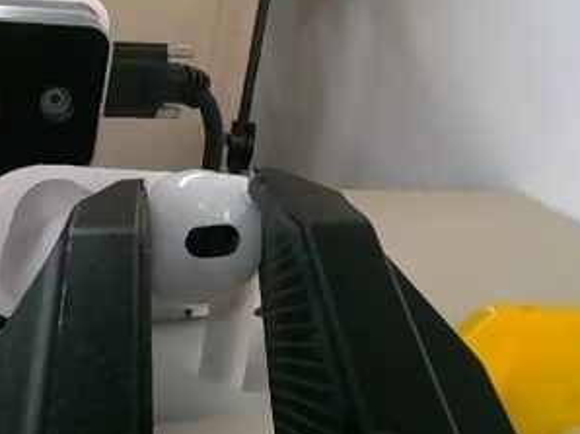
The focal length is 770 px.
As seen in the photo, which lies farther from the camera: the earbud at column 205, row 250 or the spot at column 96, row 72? the spot at column 96, row 72
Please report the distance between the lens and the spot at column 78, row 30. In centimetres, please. 16.7 centimetres
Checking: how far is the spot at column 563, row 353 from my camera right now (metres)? 0.437 metres
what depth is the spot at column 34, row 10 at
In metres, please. 0.163 metres
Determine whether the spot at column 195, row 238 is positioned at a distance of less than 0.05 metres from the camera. nope
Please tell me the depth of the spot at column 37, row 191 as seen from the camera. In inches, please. 5.8 inches
